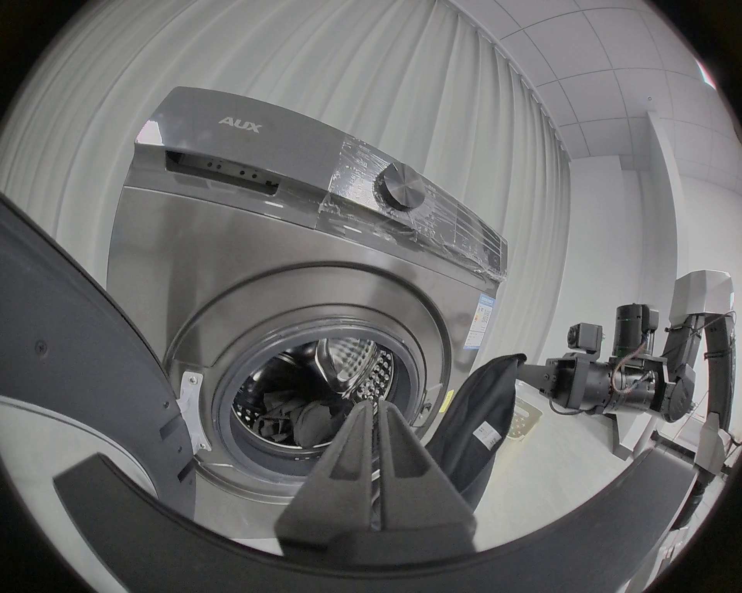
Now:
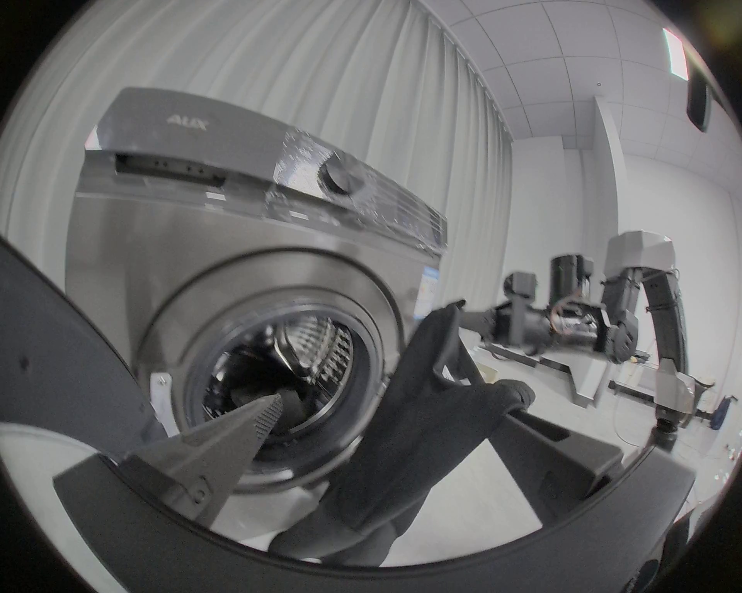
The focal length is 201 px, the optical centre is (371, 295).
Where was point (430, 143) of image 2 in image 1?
[487, 160]
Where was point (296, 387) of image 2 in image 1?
[329, 403]
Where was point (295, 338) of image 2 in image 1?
[336, 350]
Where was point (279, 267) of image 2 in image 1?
[327, 281]
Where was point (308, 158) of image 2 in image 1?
[364, 169]
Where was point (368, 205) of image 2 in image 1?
[426, 222]
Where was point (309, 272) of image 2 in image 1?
[357, 289]
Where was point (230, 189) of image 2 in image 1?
[285, 198]
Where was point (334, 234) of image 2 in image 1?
[387, 252]
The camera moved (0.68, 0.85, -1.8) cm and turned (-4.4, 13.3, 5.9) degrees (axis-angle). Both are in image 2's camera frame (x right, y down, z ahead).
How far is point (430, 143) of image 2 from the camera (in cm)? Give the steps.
In image 1: (487, 160)
Lens distortion: too large to triangulate
Depth by eye ≈ 91.8 cm
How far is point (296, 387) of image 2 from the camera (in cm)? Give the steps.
In image 1: (329, 403)
Lens distortion: too large to triangulate
Depth by eye ≈ 46.5 cm
